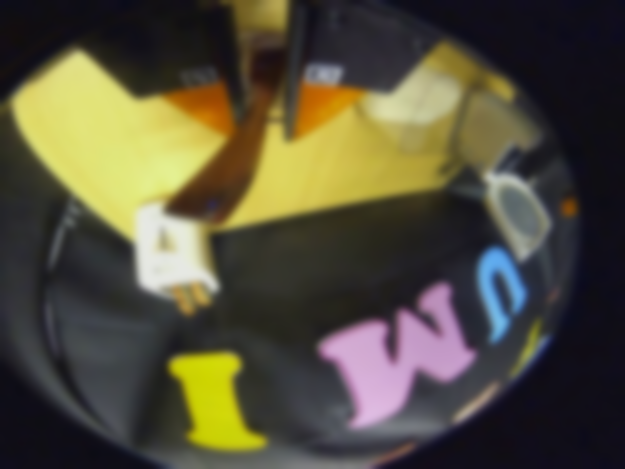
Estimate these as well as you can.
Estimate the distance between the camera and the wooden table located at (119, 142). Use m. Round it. 0.15 meters.
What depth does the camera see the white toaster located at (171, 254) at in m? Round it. 0.23 meters.
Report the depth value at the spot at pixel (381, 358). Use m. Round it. 0.33 meters.
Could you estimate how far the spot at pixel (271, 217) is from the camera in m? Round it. 0.51 meters.
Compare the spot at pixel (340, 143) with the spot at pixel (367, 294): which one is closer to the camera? The spot at pixel (340, 143).
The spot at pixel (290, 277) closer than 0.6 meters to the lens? Yes.
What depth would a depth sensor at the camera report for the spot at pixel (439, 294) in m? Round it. 0.42 meters.
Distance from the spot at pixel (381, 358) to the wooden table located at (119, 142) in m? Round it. 0.59 meters.
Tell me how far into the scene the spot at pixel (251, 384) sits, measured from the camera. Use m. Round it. 0.28 meters.
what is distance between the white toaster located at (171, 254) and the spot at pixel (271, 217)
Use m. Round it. 0.30 meters.
